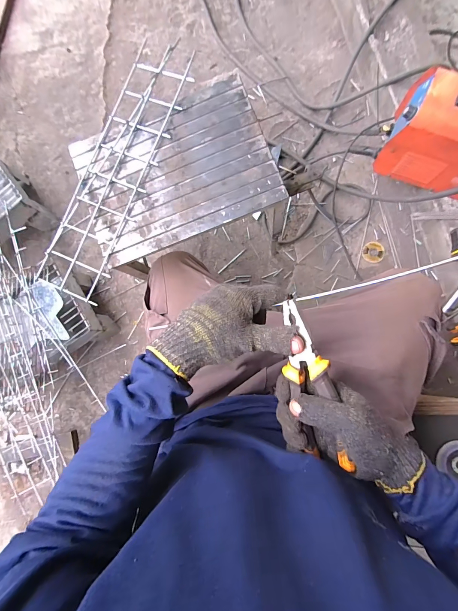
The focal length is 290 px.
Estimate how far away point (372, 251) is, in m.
0.866
